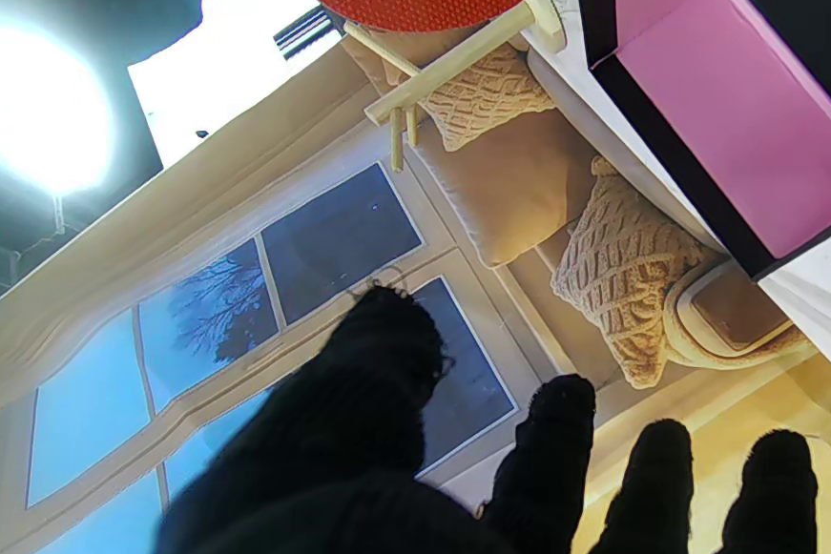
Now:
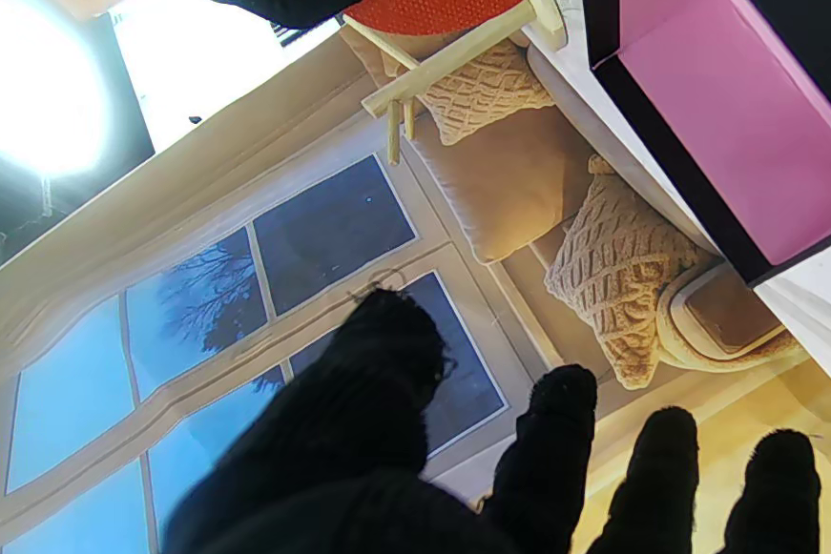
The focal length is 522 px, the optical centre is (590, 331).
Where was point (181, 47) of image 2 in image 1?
[186, 63]
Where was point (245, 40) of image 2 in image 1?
[248, 56]
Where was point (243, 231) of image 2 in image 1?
[252, 242]
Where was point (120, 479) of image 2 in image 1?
[138, 489]
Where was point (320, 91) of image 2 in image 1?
[323, 101]
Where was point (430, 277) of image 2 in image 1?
[437, 282]
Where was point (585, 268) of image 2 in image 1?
[590, 269]
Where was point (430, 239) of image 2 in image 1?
[436, 245]
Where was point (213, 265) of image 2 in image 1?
[223, 277]
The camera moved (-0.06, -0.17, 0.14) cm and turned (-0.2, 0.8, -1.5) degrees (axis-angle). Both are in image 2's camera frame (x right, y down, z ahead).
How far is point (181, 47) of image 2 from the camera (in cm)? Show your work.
Same point in image 1: (186, 63)
Lens distortion: small
Corrected for the turn = (186, 63) rotated by (0.2, -0.8, 1.5) degrees = (181, 47)
Parallax in x = 181 − 181 = 0 px, too small to triangulate
Estimated depth ≈ 291.3 cm
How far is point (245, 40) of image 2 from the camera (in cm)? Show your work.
Same point in image 1: (248, 56)
Lens distortion: small
Corrected for the turn = (248, 56) rotated by (0.2, -0.8, 1.5) degrees = (244, 42)
Parallax in y = 42 − 40 = 2 px, too small to triangulate
Estimated depth ≈ 284.8 cm
